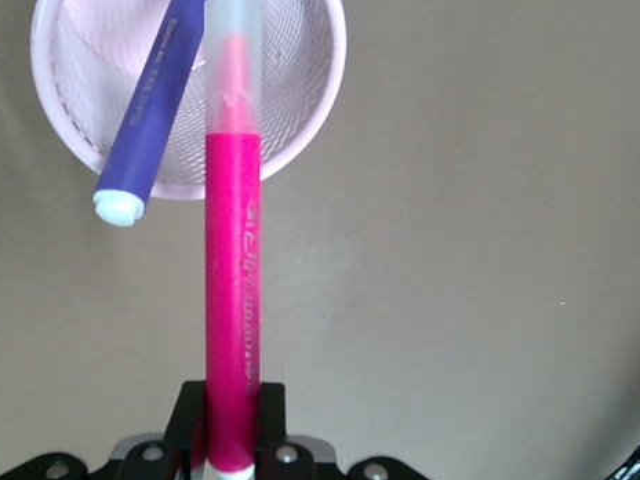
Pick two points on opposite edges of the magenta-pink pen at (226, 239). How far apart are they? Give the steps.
Real span ≈ 1.4 cm
Endpoints: (206, 239), (260, 239)
Span in pixels = 260 - 206 = 54 px
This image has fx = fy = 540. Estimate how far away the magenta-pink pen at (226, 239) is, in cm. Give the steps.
Depth = focal length × real span / span in pixels = 540 × 1.4 / 54 = 14.0 cm
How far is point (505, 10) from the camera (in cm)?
28.9
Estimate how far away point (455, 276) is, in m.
0.416
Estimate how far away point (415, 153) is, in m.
0.329
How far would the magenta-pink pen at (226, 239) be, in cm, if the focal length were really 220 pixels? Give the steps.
Depth = focal length × real span / span in pixels = 220 × 1.4 / 54 = 5.7 cm
